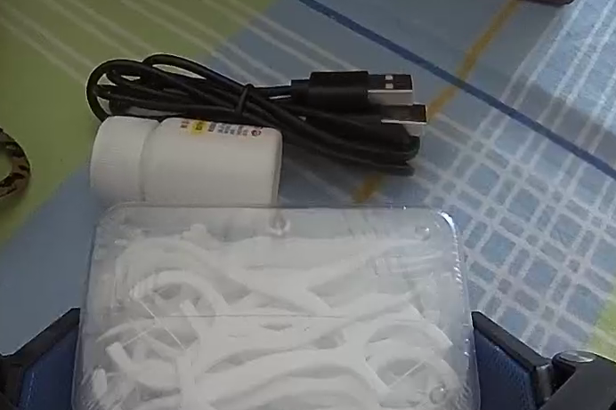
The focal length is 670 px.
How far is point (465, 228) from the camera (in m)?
0.182
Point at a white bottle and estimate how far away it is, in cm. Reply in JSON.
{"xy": [190, 158], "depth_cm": 16.7}
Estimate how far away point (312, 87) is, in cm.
18.3
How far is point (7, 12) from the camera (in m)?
0.232
